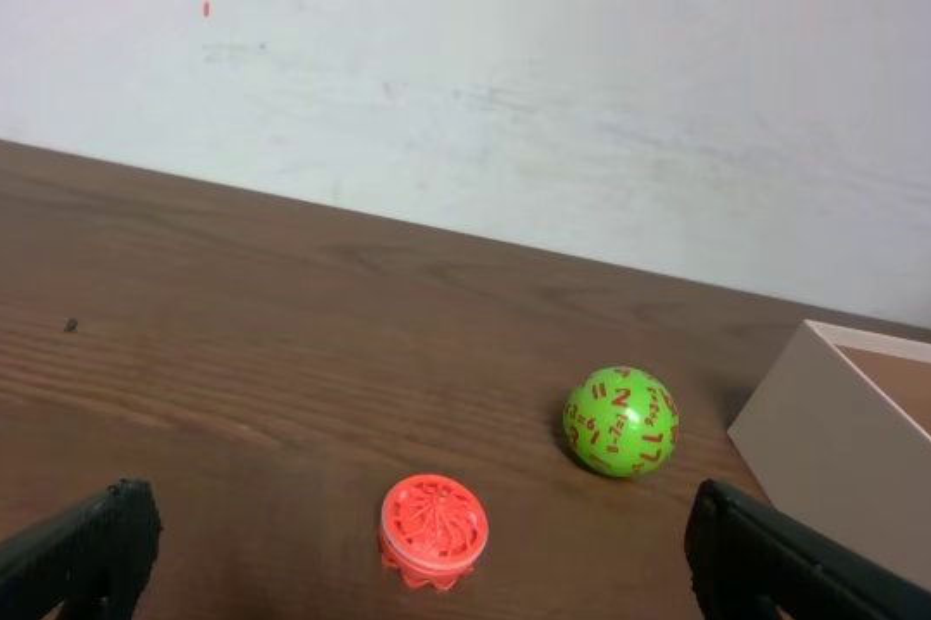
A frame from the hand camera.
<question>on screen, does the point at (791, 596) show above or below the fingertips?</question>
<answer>below</answer>
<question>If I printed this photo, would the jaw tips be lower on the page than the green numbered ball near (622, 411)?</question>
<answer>yes</answer>
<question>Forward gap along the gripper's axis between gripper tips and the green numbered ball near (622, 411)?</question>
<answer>0.19 m</answer>
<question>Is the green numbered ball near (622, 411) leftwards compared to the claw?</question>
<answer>no</answer>
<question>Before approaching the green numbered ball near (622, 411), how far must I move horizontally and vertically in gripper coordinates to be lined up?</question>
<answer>right: 0.12 m, down: 0.12 m</answer>
